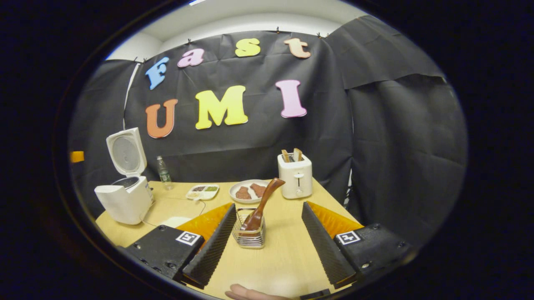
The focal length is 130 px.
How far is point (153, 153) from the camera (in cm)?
72.0
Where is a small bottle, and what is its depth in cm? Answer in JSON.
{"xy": [162, 167], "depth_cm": 58.2}
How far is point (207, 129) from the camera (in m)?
0.801
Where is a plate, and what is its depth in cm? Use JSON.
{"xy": [245, 183], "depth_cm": 69.3}
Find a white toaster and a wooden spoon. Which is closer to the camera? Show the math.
White toaster: pixel (293, 170), depth ≈ 49.3 cm
Wooden spoon: pixel (253, 221), depth ≈ 28.6 cm
Compare the depths: 28.6 < 49.3
Closer to the camera: wooden spoon
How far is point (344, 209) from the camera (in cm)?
38.9
